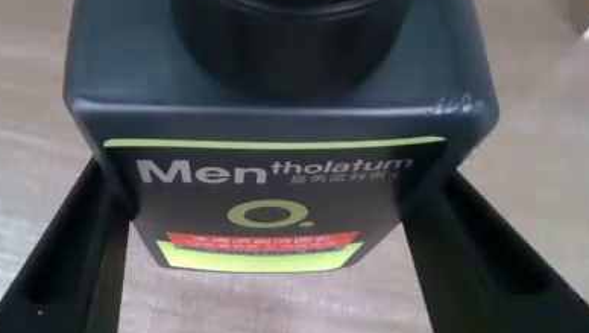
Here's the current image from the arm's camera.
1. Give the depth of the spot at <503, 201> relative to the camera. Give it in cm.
25.7
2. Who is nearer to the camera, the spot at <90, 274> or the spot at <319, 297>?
spot at <90, 274>
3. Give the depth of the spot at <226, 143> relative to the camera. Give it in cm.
7.9
